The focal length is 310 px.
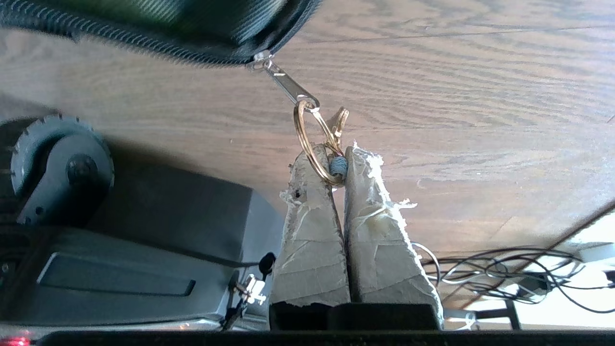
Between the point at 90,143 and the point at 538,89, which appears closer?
the point at 538,89

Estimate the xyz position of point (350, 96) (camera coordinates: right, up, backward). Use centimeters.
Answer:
(4.8, 9.1, -35.7)

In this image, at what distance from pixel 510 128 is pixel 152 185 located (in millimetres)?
464

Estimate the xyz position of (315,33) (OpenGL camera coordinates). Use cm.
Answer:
(0.7, 13.5, -29.3)

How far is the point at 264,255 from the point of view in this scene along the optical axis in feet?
1.377

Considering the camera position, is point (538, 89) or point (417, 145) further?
point (417, 145)

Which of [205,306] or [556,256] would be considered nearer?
[205,306]

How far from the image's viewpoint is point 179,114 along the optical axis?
38.9cm

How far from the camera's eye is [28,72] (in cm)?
34.2

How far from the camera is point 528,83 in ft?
1.082

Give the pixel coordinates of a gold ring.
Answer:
(304, 141)

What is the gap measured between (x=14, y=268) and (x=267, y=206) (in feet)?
0.993

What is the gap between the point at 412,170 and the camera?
0.475 metres

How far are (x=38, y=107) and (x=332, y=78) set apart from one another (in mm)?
369

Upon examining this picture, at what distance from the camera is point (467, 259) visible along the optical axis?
2.530ft

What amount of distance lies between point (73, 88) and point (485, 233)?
0.755 m

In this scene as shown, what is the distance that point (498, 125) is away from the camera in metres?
0.386

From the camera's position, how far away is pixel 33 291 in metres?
0.240
